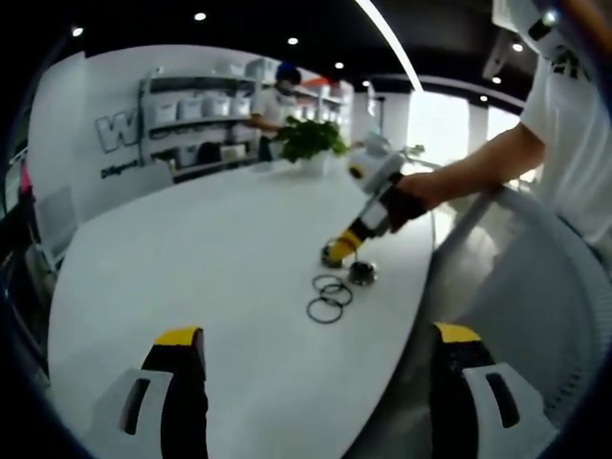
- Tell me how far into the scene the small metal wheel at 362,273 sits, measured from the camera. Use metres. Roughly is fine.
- From the viewpoint of this photo, the small metal wheel at 362,273 is 0.28 metres away.
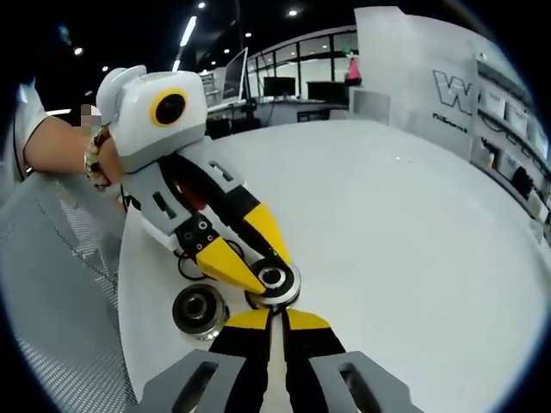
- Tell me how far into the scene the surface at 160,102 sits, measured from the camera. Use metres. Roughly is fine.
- From the viewpoint of this photo, the surface at 160,102 is 0.07 metres away.
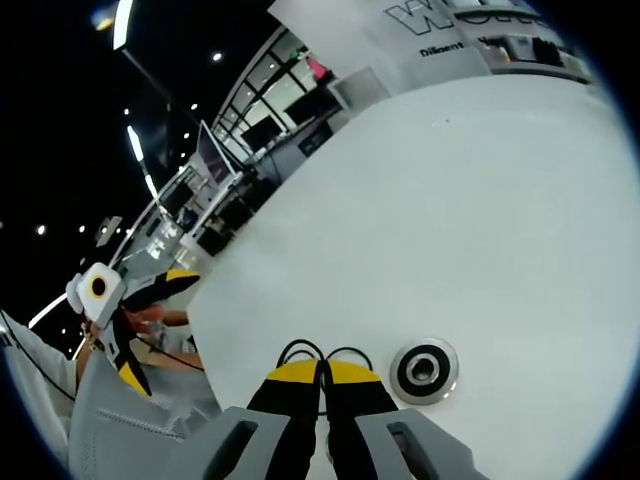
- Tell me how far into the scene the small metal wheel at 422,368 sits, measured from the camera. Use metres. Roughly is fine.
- From the viewpoint of this photo, the small metal wheel at 422,368 is 0.10 metres away.
